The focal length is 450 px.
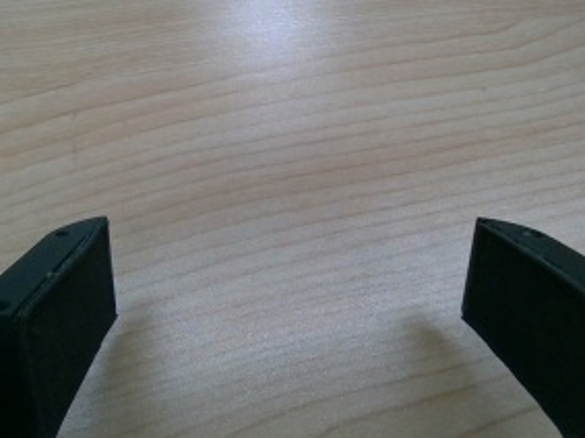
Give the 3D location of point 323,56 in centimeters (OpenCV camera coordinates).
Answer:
(1.1, -5.8, 16.1)

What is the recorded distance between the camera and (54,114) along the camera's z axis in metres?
0.139

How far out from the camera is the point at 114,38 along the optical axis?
0.524 ft

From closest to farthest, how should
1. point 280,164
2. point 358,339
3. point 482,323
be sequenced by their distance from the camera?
point 482,323
point 358,339
point 280,164

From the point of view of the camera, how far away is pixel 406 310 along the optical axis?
114 millimetres

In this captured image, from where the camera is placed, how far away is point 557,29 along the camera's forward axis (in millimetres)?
178

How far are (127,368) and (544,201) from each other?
0.122 m

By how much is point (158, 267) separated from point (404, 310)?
0.207 feet

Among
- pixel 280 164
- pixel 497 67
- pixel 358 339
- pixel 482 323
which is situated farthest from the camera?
pixel 497 67

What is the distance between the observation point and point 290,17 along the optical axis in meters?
0.172

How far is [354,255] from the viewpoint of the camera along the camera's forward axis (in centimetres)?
12.1

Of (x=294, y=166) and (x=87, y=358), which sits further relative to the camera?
(x=294, y=166)

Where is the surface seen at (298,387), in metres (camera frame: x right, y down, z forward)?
(0.001, 0.038, 0.102)

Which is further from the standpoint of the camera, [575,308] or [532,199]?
[532,199]

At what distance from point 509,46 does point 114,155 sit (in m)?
0.145

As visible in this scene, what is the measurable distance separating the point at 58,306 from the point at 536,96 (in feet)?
0.520

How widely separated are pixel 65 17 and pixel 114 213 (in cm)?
9.5

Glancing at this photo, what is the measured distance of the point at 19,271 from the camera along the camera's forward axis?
67 millimetres

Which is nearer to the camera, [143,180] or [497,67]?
[143,180]

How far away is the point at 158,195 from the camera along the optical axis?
0.126m

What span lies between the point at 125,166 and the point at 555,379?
0.114 m

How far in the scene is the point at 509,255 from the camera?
7.8 cm

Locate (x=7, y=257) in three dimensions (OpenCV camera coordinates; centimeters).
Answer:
(-7.6, 1.0, 11.2)
